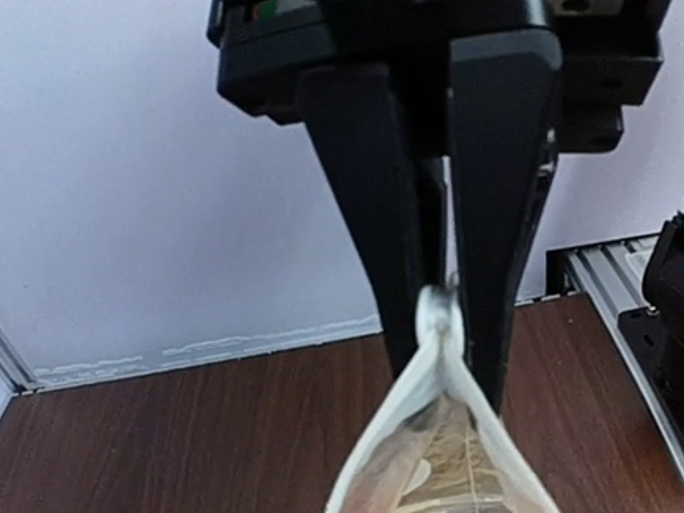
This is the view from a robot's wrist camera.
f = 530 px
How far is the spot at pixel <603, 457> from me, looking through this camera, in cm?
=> 33.9 cm
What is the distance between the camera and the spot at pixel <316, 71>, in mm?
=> 102 mm
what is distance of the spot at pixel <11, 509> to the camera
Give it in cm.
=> 42.9 cm
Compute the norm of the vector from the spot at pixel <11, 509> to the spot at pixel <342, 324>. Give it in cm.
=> 41.6 cm
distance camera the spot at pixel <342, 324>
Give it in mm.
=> 586 mm
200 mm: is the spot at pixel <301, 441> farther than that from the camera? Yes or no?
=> yes
